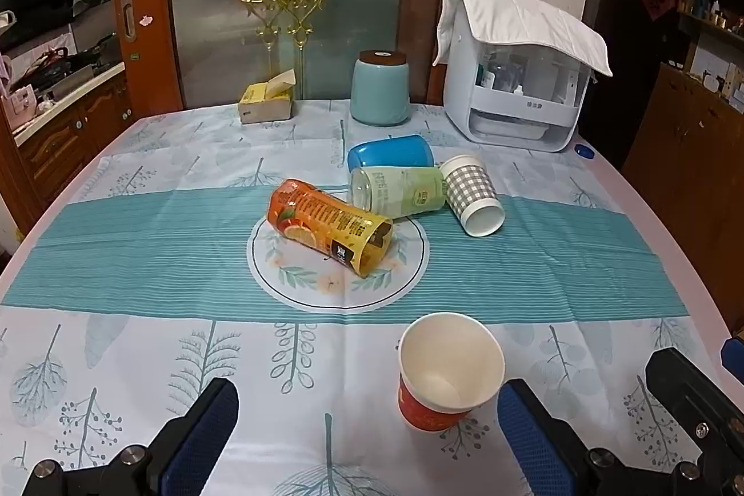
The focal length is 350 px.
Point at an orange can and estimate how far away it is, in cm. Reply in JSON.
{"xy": [351, 234], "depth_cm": 32.4}
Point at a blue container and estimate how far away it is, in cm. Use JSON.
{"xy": [408, 149], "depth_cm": 44.1}
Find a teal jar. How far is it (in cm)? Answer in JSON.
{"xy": [380, 92], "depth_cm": 56.7}
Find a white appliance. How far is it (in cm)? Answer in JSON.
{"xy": [523, 59], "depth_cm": 48.7}
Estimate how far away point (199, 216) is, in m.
0.419
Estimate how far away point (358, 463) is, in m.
0.238
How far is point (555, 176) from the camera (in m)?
0.548
